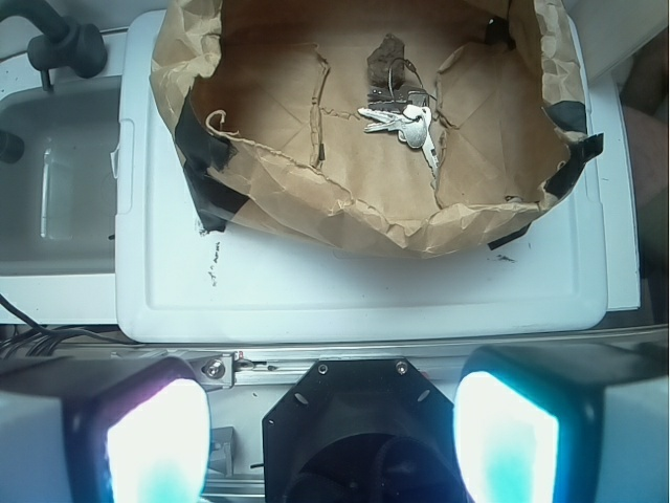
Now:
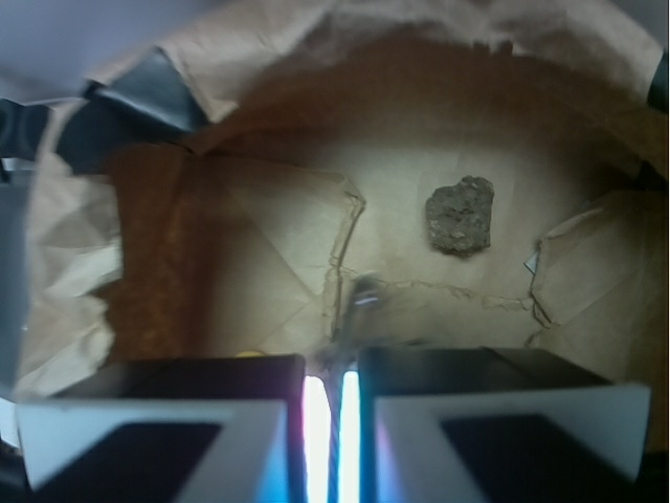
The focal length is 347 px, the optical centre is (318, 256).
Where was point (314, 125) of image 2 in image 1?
[294, 21]
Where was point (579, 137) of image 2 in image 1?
[448, 19]
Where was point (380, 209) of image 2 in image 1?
[339, 70]
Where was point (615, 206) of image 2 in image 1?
[474, 54]
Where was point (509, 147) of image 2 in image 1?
[410, 29]
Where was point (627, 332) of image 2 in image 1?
[497, 126]
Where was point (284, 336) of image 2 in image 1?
[287, 151]
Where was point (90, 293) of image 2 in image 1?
[208, 35]
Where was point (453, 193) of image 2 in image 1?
[381, 45]
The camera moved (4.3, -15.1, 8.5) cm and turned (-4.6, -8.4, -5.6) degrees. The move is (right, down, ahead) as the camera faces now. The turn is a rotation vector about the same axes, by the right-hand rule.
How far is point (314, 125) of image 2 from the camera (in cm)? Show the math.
In image 1: (294, 21)
Lens distortion: too large to triangulate
Depth ~ 18.0 cm
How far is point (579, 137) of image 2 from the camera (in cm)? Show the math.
In image 1: (448, 19)
Lens distortion: too large to triangulate
Depth ~ 15.8 cm
